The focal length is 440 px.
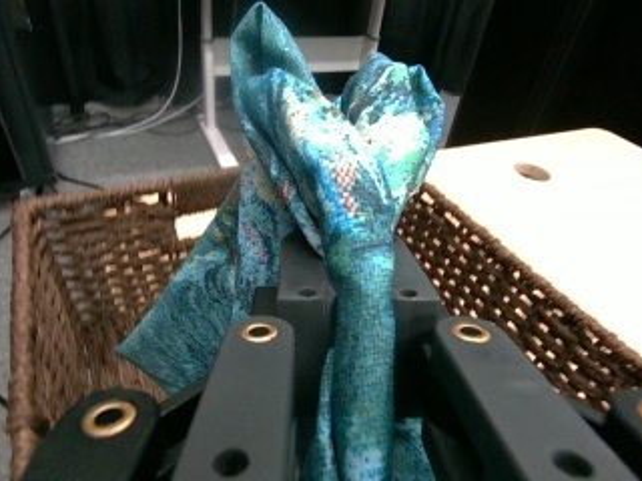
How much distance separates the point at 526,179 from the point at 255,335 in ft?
1.974

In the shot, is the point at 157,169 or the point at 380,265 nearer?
the point at 380,265

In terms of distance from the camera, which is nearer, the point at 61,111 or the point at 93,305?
the point at 93,305

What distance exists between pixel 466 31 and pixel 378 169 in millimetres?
2430

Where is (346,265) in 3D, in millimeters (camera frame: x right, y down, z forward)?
(5, 5, 84)

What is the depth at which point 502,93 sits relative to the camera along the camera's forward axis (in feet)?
4.886

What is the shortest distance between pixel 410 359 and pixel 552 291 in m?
0.197

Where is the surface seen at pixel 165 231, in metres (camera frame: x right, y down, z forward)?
(-0.108, -0.006, 0.297)

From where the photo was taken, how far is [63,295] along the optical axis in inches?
10.61

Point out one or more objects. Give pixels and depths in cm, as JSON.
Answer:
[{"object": "basket", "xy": [61, 261], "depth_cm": 27.1}, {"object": "cloth", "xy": [342, 189], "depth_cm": 8.7}]

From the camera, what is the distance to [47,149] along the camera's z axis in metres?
1.277

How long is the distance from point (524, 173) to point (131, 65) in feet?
5.686

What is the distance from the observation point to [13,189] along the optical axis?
3.911 feet

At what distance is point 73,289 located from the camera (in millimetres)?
286

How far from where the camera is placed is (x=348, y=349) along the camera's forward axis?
0.080 meters

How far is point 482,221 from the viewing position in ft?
1.663

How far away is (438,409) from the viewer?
0.074 meters

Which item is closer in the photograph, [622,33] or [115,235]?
[115,235]
